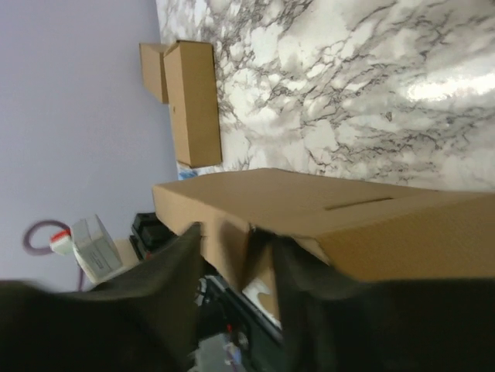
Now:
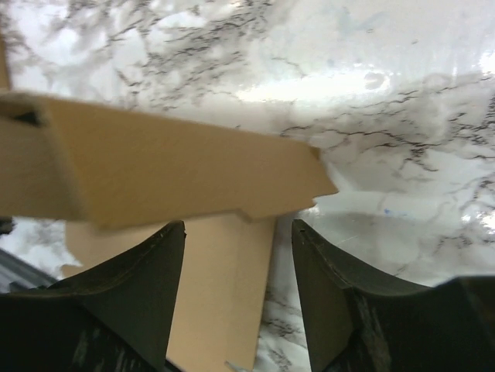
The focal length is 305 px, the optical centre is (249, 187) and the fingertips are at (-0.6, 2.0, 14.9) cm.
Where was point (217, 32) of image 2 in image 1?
[410, 140]
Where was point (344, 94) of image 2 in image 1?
out of view
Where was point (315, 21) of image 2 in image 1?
out of view
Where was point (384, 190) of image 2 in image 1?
out of view
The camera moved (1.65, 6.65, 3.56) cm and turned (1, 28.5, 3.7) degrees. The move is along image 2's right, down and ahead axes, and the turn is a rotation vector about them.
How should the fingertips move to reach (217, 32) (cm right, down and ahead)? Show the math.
Match in image 1: (410, 140)
Lens distortion: small
With the camera's turn undone = (410, 140) rotated by (-1, -28.5, -3.7) degrees = (243, 146)
Disparity in y = 146 - 32 = 114 px
Pixels from centre = 146 - 187 = -41 px
Depth = (focal length × move down - pixels from centre × move ahead) / disparity = (305 × 6.65 - (-41) × 3.56) / 114 = (2028.25 - (-145.96)) / 114 = 2174.21 / 114 = 19.1 cm
Right of the camera = (x - centre x) × depth / focal length = (217 - 249) × 19.1 / 305 = -2.0 cm
Down from the camera = (y - centre y) × depth / focal length = (32 - 187) × 19.1 / 305 = -9.7 cm
From the fingertips = (right, down, depth) - fingertips = (-2.0, -9.7, 19.1) - (-0.6, 2.0, 14.9) = (-1.4, -11.7, 4.2) cm
Between the fingers? no
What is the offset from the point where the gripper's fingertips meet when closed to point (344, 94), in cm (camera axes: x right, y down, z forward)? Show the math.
Match in image 1: out of view, so can't triangulate
Depth ≈ 15.5 cm
Right of the camera = (x - centre x) × depth / focal length = (344 - 249) × 15.5 / 305 = 4.8 cm
Down from the camera = (y - centre y) × depth / focal length = (94 - 187) × 15.5 / 305 = -4.7 cm
From the fingertips = (right, down, depth) - fingertips = (4.8, -4.7, 15.5) - (-0.6, 2.0, 14.9) = (5.4, -6.7, 0.6) cm
Between the fingers? no
